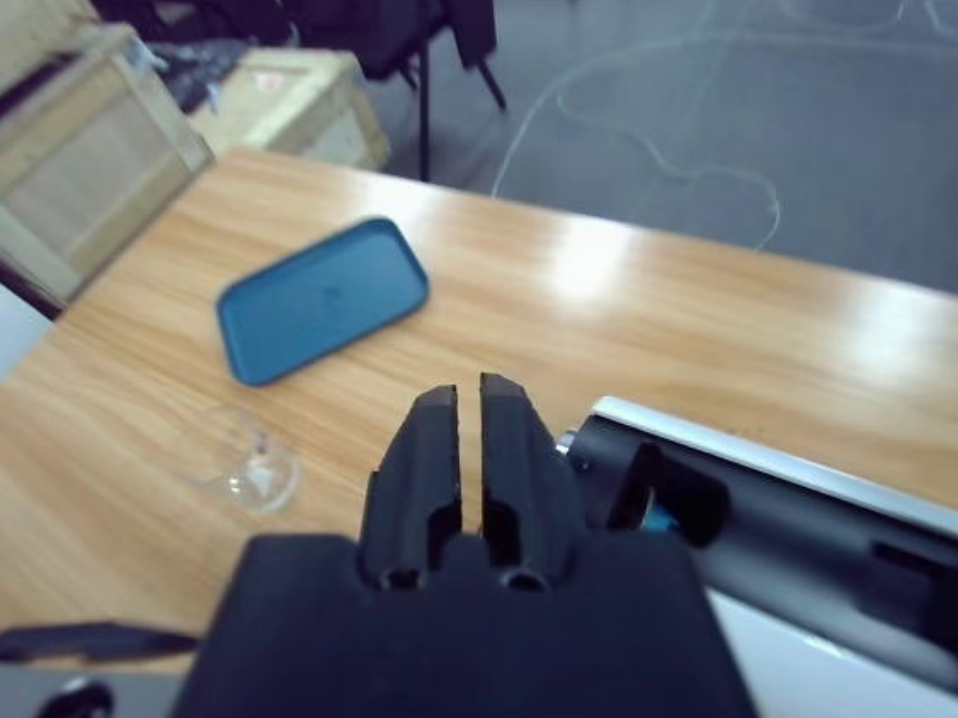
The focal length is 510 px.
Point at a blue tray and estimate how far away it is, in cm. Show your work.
Position in the image: (356, 281)
Endpoints: (225, 345), (413, 254)
Size in pixels = √((413 - 225)² + (345 - 254)²) = 209 px
True size ≈ 23.7 cm
Depth = focal length × true size / size in pixels = 510 × 23.7 / 209 = 57.8 cm
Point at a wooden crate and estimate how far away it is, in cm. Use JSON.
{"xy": [53, 188], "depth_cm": 78.5}
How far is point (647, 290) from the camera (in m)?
0.502
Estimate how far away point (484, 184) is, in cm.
181.9
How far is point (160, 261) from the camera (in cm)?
68.0
